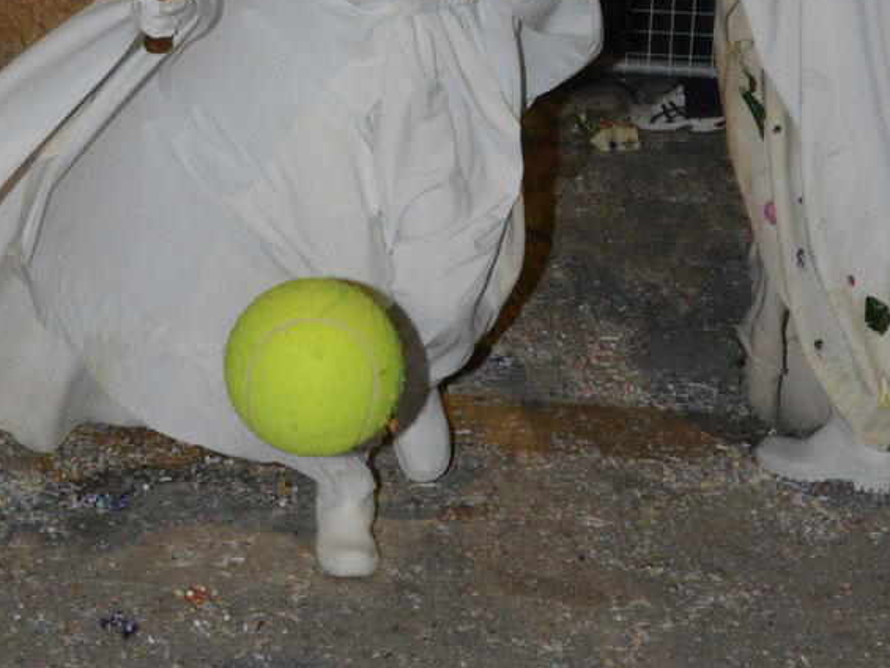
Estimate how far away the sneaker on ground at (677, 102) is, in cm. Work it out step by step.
Opposite edges: (630, 114), (722, 111)
True size: about 31.5 cm
Size in pixels = sqrt((722 - 630)^2 + (114 - 111)^2) = 92 px
Focal length: about 2020 px
Distance = focal length * true size / size in pixels = 2020 * 31.5 / 92 = 691.6 cm
